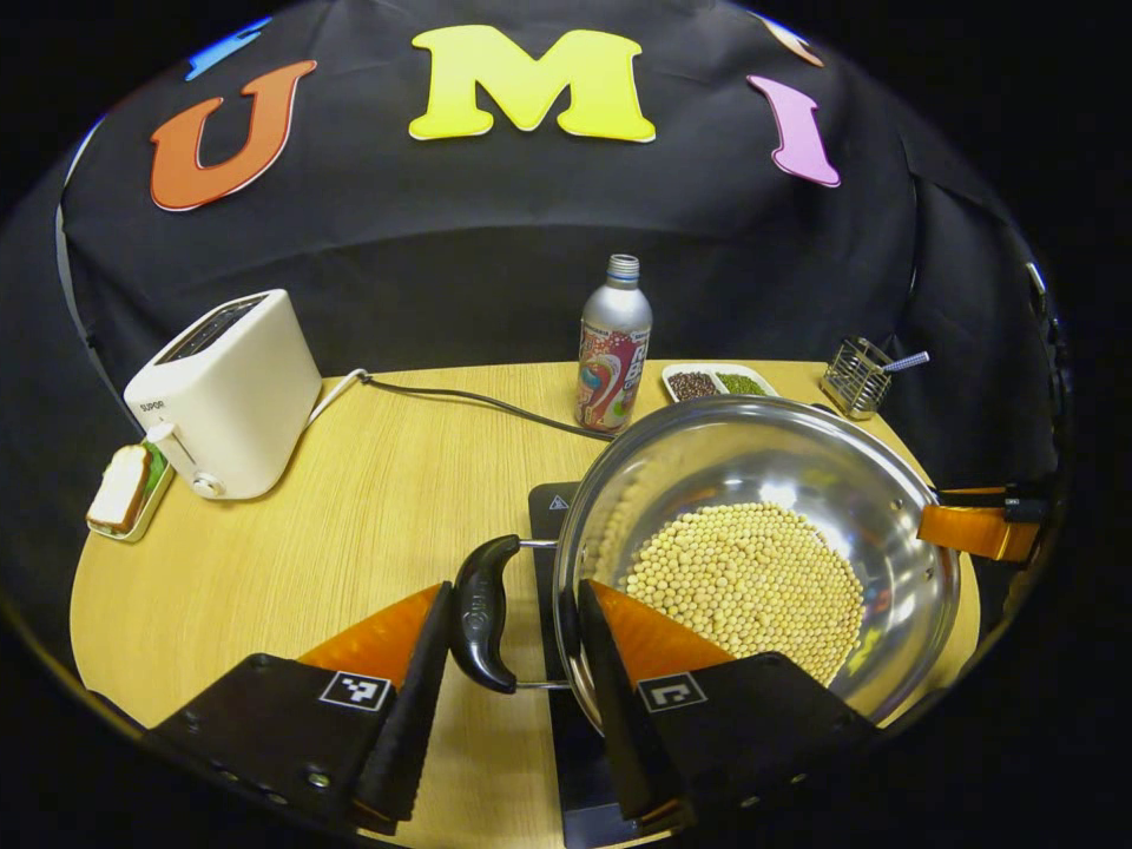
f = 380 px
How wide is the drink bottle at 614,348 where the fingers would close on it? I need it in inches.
2 inches.

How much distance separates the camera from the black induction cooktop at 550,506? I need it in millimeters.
280 millimeters.

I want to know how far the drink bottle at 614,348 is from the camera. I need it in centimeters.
29 centimeters.

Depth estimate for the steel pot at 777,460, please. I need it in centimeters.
22 centimeters.

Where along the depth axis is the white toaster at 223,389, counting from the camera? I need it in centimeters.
23 centimeters.

